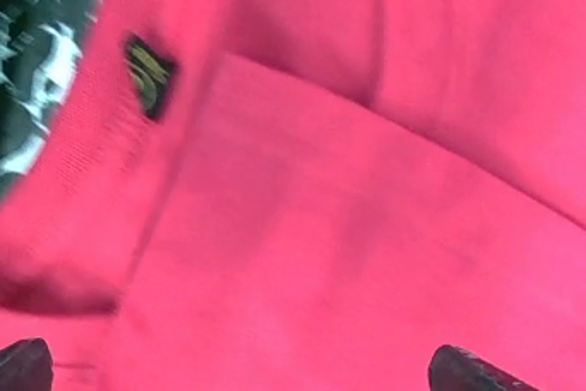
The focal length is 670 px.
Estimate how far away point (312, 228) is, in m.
0.184
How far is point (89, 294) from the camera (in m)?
0.193
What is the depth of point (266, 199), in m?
0.182
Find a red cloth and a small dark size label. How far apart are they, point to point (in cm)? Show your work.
Red cloth: pixel (480, 114), depth ≈ 17.1 cm
Small dark size label: pixel (153, 71), depth ≈ 17.1 cm
Gap in the image plane ≈ 8.5 cm
Depth gap = 17.1 - 17.1 = 0.0 cm
Straight-line distance = √(gap in the image plane² + depth gap²) = √(8.5² + 0.0²) = 8.5 cm
